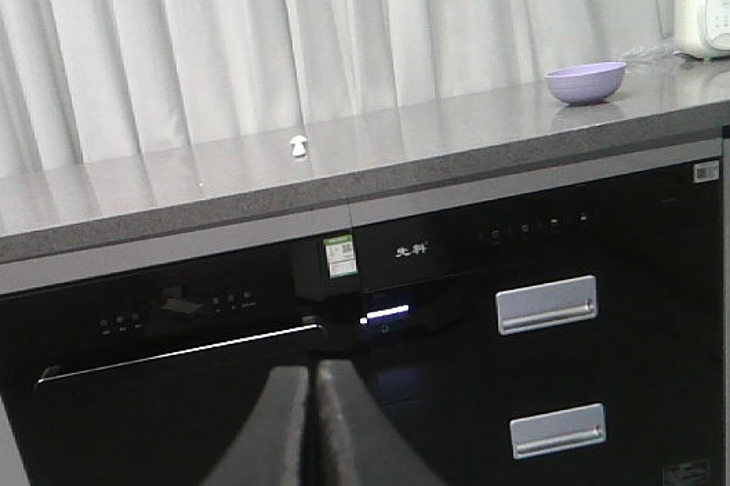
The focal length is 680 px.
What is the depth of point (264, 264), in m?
1.034
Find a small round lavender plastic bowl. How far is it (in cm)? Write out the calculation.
Location: (578, 86)
Opposite edges: (549, 90), (622, 78)
Span in the image = √((622 - 549)² + (90 - 78)²) = 74 px
True span ≈ 12.8 cm
Depth = focal length · true span / span in the image = 680 · 12.8 / 74 = 117.6 cm
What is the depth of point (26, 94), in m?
1.590
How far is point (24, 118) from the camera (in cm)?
163.1
